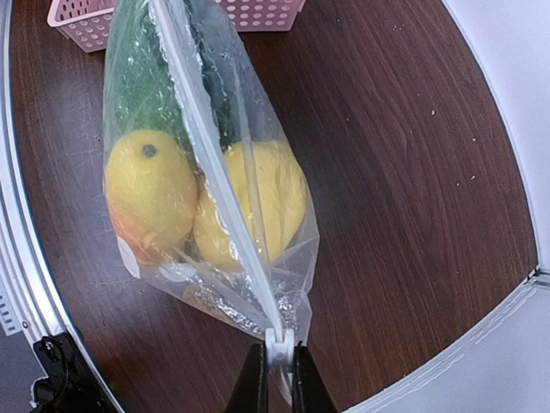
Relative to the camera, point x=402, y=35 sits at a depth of 35.2 cm.
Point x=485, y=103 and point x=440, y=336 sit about 37.0 cm from each other.
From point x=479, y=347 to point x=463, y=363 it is 4.2 cm.
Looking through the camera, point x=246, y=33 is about 31.6 cm away.
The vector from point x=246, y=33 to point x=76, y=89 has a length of 22.5 cm.
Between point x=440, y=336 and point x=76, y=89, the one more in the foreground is point x=76, y=89.
